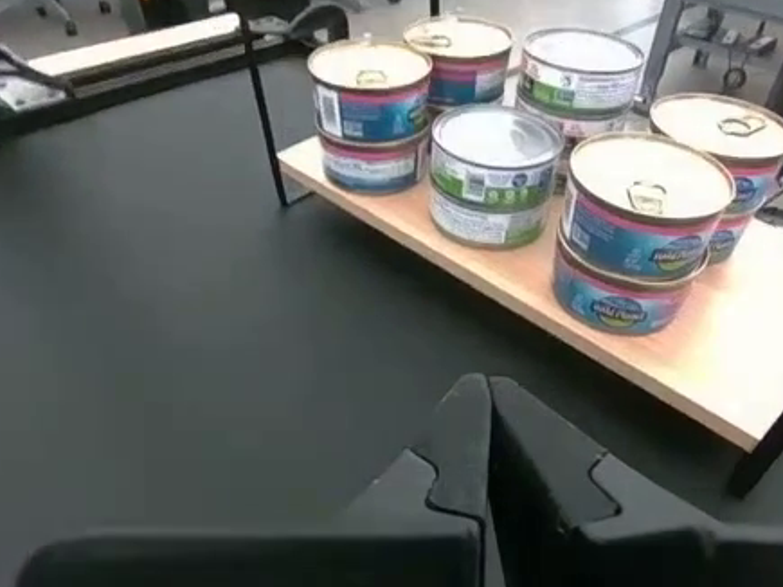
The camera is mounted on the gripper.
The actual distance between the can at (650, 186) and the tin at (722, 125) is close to 10.0 cm.
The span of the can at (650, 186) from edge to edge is 7.4 cm.
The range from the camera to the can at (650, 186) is 29.9 cm.
